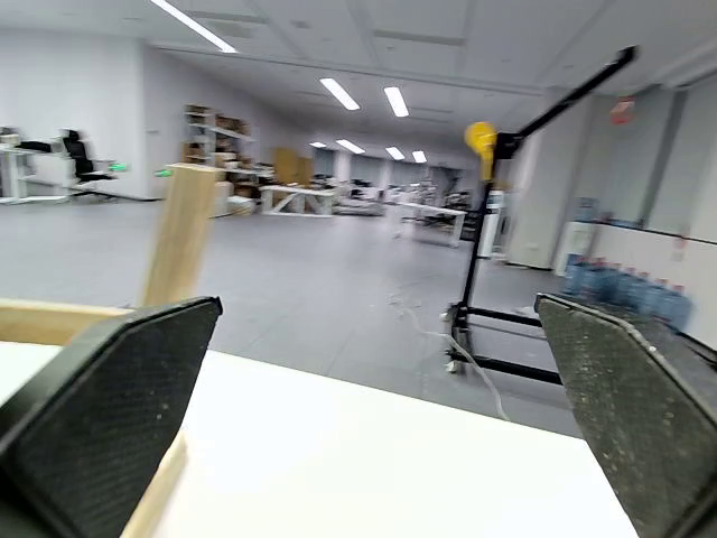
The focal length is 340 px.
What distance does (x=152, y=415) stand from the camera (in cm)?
6.8

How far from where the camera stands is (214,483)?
0.27 m

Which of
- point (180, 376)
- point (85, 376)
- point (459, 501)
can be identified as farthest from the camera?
point (459, 501)

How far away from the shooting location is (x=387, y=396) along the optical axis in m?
0.40

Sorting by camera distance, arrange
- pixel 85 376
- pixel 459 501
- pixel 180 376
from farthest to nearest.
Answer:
pixel 459 501 > pixel 180 376 > pixel 85 376

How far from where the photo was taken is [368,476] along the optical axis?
0.29m

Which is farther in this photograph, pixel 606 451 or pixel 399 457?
pixel 399 457

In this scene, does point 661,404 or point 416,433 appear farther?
point 416,433

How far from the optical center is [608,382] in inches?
2.65

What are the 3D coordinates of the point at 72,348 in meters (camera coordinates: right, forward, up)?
(-0.051, 0.057, -0.011)

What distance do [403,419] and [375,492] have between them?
9.8cm

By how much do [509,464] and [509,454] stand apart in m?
0.01

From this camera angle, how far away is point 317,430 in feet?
1.10

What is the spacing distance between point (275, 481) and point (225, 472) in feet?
0.14

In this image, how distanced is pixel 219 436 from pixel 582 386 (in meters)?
0.32

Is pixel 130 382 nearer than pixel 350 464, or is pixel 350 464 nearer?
pixel 130 382

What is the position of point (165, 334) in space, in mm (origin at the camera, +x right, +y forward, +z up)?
(-44, 71, -10)

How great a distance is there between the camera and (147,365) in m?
0.07

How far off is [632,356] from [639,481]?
0.88 inches

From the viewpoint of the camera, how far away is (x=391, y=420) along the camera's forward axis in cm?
36.4

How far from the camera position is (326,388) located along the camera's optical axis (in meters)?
0.40

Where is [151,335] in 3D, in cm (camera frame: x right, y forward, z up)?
(-4.4, 6.7, -1.0)

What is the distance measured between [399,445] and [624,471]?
0.973ft
